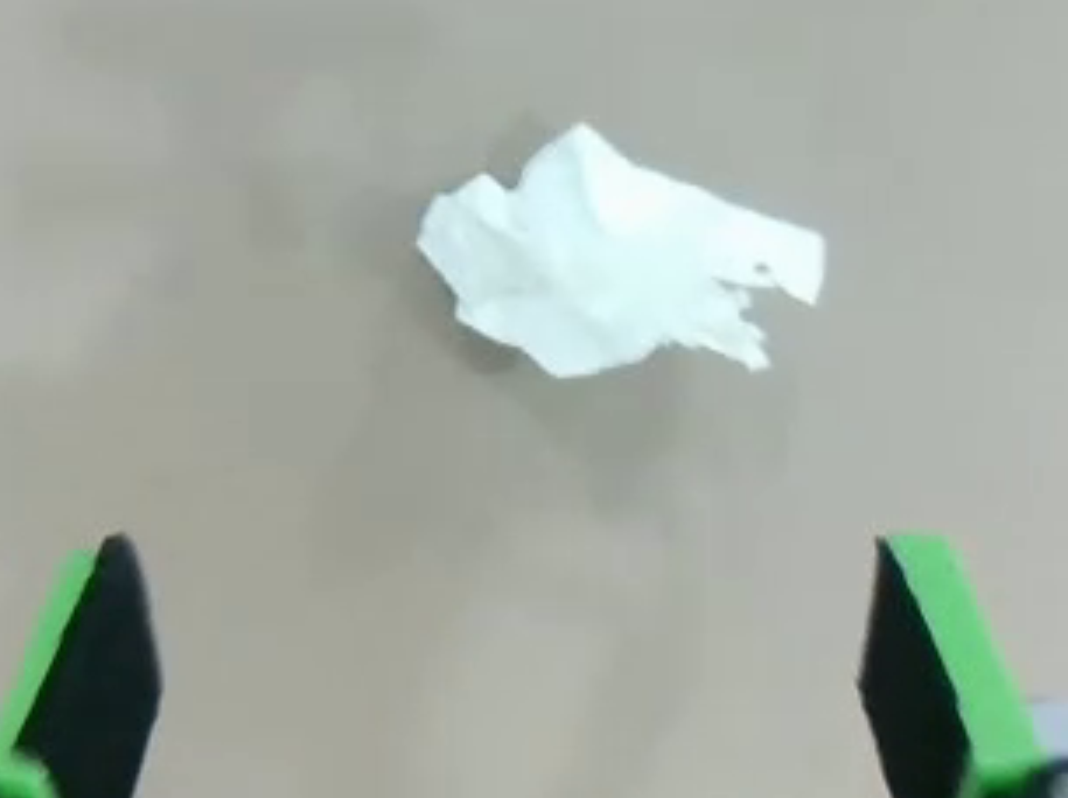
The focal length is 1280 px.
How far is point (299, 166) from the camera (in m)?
0.286
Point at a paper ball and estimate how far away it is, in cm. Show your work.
Pixel: (618, 264)
Edges: (448, 192), (761, 341)
Apparent span = sqrt((761 - 448)^2 + (341 - 192)^2) = 347 px
Actual span ≈ 7.6 cm
Distance = focal length * actual span / apparent span = 1280 * 7.6 / 347 = 28.0 cm
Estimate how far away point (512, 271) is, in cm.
27.2
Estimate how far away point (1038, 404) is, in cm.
33.0
